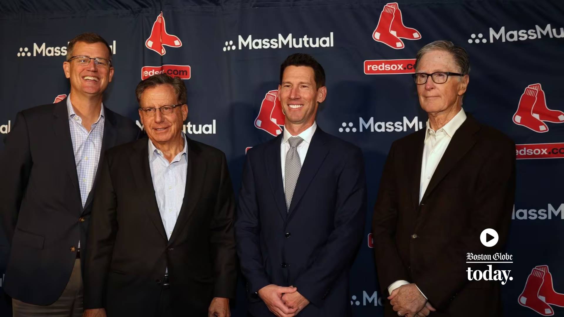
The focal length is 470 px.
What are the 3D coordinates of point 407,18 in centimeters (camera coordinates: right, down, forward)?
(100, -111, 377)

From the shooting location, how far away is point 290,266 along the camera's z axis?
256 centimetres

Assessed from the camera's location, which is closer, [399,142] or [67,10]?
[399,142]

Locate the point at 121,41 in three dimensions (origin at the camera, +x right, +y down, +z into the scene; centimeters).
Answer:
(-133, -97, 390)

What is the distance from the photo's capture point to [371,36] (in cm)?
378

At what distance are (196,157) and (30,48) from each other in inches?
85.0

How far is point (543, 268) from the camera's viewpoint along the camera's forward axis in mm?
3584

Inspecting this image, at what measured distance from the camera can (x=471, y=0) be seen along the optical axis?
12.2ft

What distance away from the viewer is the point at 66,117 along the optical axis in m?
2.91

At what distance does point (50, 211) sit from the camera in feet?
9.21

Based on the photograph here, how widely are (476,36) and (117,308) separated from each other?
321 cm

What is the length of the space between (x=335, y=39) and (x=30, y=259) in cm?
266

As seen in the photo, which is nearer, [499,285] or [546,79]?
[499,285]

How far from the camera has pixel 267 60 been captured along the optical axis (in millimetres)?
3836

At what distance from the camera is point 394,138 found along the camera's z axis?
3.75 metres

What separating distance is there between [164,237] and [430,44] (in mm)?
1816

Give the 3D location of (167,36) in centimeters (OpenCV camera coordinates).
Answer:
(-94, -100, 387)

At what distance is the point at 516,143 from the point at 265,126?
6.46 feet

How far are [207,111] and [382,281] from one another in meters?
2.04

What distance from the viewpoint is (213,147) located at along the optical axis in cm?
292

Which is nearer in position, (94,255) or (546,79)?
(94,255)
